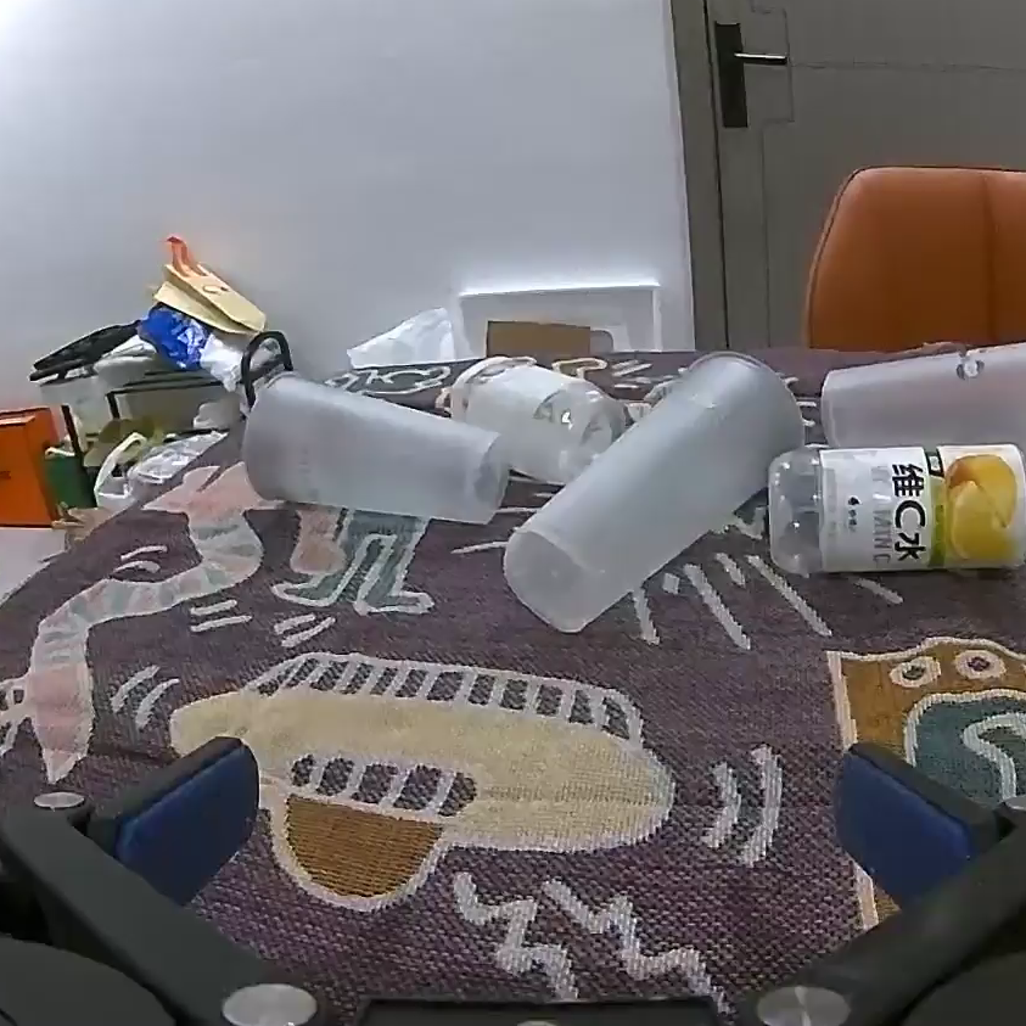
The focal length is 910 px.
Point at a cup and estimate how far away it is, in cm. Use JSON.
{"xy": [313, 443], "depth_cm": 53.0}
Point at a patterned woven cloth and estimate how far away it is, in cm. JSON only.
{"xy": [502, 805], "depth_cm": 32.7}
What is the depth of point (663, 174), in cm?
182.2
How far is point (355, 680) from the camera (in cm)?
40.6
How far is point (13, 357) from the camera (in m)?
2.365
